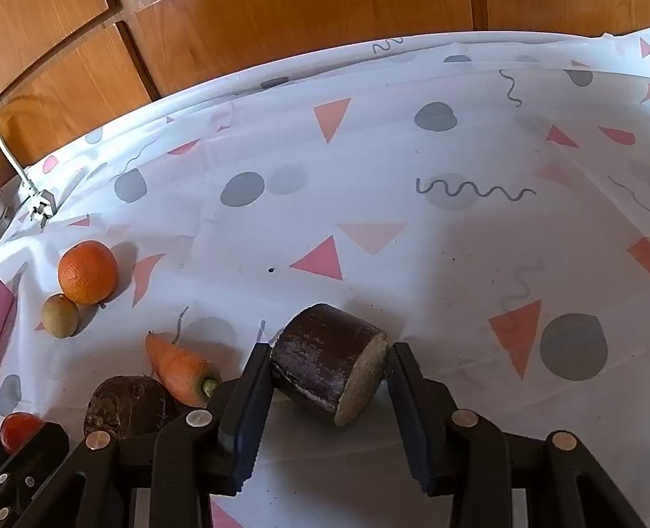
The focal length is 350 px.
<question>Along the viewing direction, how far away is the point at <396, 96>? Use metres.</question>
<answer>About 0.214 metres.</answer>
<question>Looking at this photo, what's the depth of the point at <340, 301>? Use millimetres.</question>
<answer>About 147 millimetres.</answer>
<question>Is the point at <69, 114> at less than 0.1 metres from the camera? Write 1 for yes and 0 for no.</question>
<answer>0</answer>
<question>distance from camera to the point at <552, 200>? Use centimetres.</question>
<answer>About 15.6 centimetres.</answer>
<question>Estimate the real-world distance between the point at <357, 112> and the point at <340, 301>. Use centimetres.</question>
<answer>About 13.6 centimetres.</answer>
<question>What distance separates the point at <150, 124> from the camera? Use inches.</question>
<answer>About 13.2 inches.</answer>
